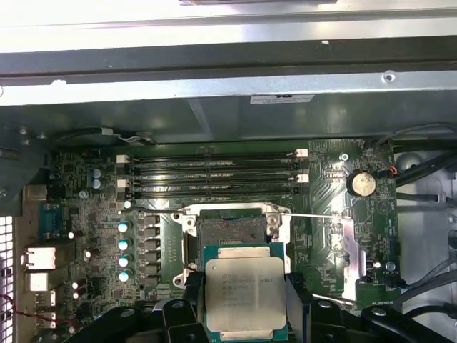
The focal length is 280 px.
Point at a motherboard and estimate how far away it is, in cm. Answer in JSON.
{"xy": [116, 201], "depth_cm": 24.5}
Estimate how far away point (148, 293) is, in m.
0.241
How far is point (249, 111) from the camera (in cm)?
16.0
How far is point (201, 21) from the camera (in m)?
0.270
